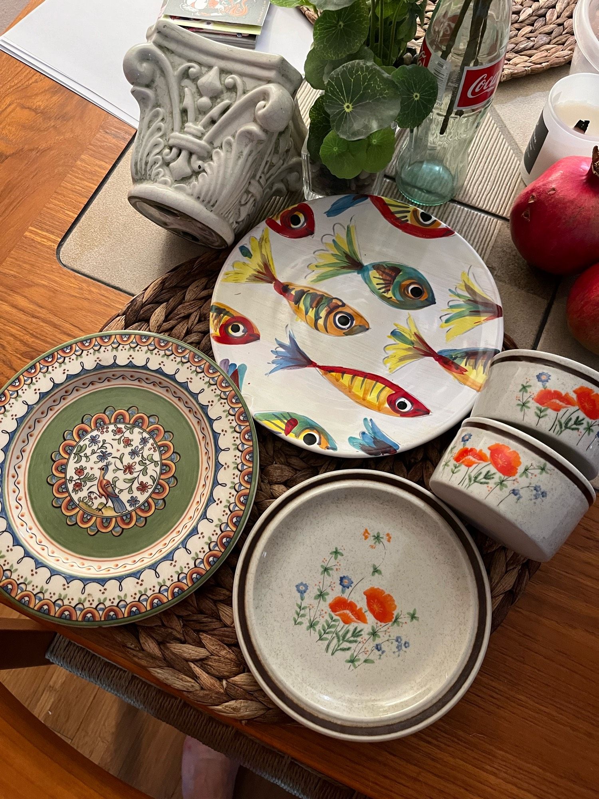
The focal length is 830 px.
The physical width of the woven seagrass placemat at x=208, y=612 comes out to 351 millimetres.
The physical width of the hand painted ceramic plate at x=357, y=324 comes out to 236 millimetres.
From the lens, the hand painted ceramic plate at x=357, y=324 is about 680 millimetres away.
